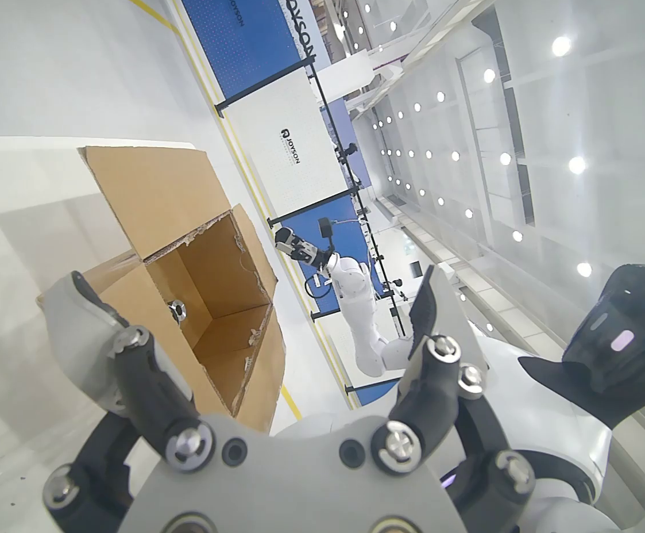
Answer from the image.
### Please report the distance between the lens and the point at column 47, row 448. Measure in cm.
24.7 centimeters

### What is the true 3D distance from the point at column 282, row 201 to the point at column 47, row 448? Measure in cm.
322.8 centimeters

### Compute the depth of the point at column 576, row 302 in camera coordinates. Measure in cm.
492.5 centimeters

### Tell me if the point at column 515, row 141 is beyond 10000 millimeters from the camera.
No

